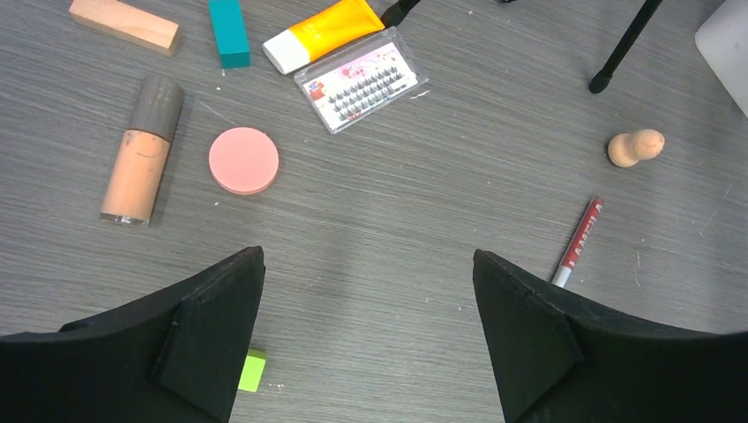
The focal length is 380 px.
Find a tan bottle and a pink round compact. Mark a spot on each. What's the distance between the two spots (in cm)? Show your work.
Tan bottle: pixel (152, 128), depth ~ 28.3 cm
Pink round compact: pixel (243, 158), depth ~ 31.0 cm
Offset in the image plane ~ 6.2 cm
Depth offset = 31.0 - 28.3 = 2.7 cm
Straight-line distance = sqrt(offset in the image plane**2 + depth offset**2) = sqrt(6.2**2 + 2.7**2) = 6.8 cm
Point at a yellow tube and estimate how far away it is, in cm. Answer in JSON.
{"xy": [347, 21], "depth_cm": 35.8}
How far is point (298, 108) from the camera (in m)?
0.35
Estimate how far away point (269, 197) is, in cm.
32.7
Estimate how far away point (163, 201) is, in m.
0.30
